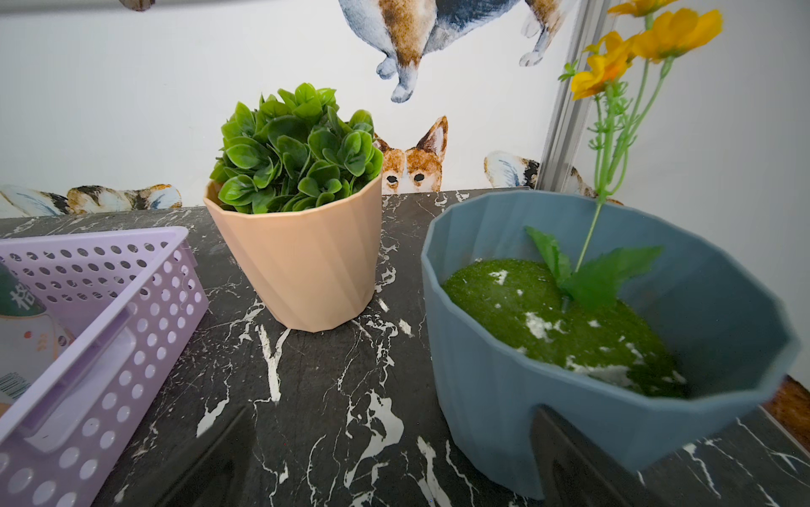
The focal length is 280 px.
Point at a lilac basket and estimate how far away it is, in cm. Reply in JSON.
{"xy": [128, 261], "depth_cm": 26.5}
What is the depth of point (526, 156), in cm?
48.7
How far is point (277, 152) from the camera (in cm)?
19.9
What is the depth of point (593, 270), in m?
0.155
